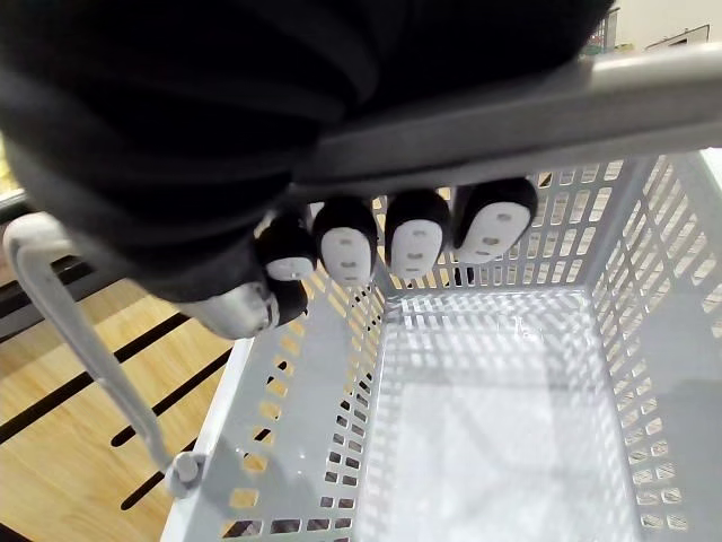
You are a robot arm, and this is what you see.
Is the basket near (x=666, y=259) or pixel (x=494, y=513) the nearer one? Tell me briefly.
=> Going with the basket near (x=666, y=259).
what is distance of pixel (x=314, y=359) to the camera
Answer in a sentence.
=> I'd say 0.253 m.
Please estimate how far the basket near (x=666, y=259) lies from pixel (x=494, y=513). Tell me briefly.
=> Best guess: 0.230 m.
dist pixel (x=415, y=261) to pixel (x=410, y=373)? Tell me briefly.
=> Somewhere around 0.291 m.
